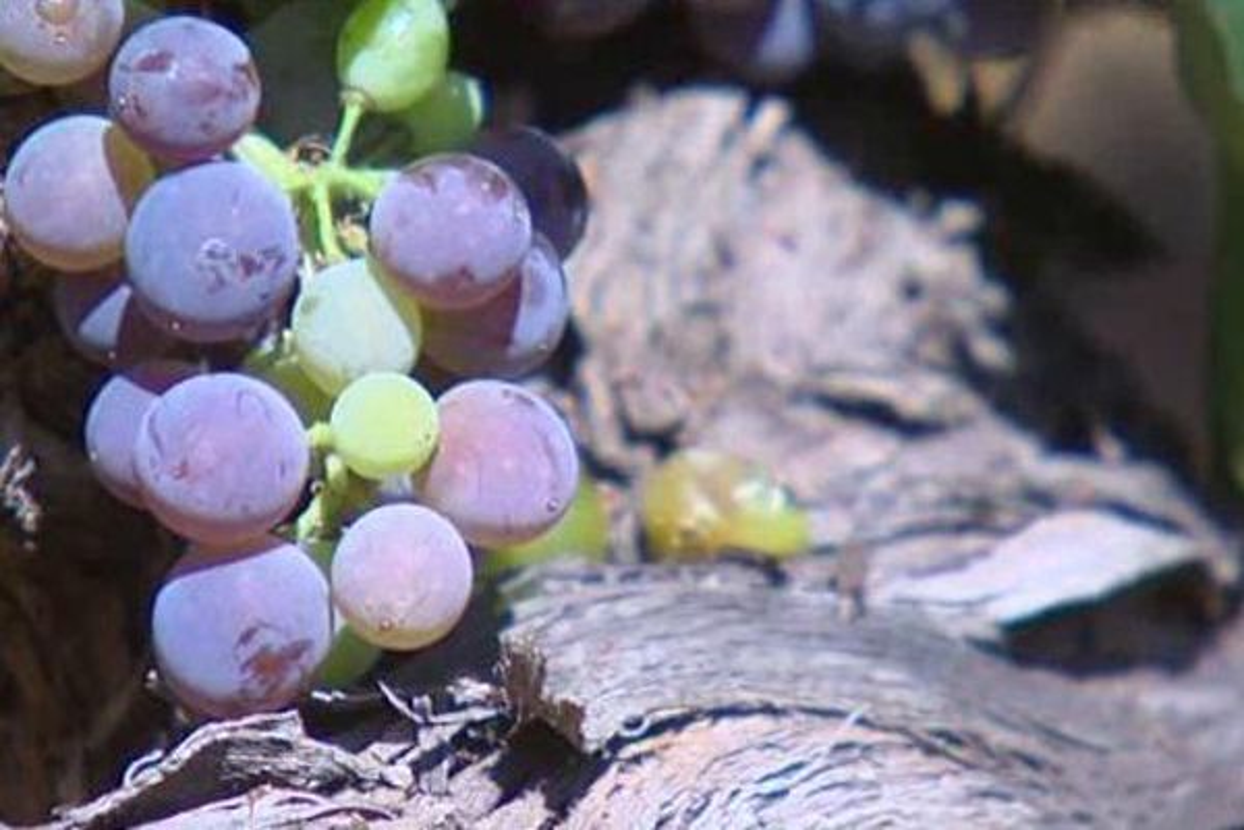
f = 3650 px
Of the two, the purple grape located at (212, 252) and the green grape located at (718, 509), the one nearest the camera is the purple grape.
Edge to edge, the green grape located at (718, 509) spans 1 cm.
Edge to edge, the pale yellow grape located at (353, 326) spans 1 cm.
